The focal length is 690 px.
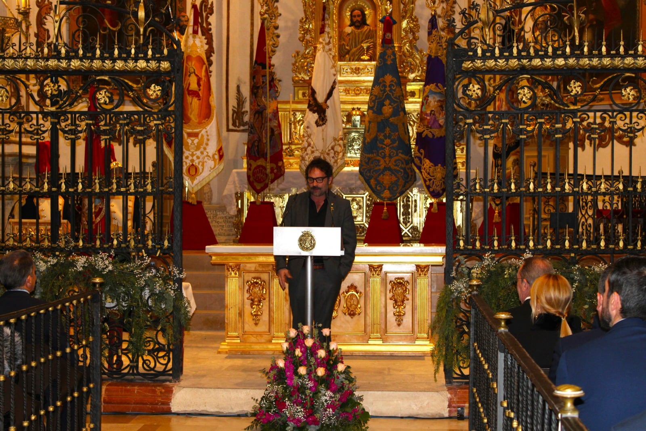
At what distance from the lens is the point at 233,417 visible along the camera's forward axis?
5.26 meters

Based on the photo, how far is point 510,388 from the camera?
276 cm

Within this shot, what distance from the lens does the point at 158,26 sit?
17.9 feet

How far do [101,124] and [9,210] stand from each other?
16.8 feet

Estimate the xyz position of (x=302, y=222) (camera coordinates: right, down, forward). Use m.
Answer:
(-0.15, 0.05, 5.21)

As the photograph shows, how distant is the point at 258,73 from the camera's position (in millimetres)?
9586

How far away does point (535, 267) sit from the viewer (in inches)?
157

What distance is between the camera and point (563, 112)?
5332 mm

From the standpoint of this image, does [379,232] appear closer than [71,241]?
No

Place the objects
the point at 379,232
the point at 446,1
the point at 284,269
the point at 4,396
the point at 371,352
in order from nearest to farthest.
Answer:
the point at 4,396 → the point at 284,269 → the point at 371,352 → the point at 379,232 → the point at 446,1

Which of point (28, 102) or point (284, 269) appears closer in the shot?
point (284, 269)

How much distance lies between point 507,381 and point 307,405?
1.50 metres

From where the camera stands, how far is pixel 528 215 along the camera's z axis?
10758mm

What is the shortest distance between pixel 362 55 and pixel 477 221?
3.68 meters

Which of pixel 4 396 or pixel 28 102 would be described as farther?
pixel 28 102

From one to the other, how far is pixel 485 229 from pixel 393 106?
2.63 m

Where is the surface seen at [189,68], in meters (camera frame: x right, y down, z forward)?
(-1.69, -1.86, 8.81)

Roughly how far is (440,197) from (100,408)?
15.9 feet

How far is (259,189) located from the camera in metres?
9.44

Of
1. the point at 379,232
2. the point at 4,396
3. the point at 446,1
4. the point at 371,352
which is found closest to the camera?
the point at 4,396

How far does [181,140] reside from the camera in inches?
218

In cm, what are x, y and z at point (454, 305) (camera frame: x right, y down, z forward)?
(101, 69, 531)

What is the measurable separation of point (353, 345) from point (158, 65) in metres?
3.12
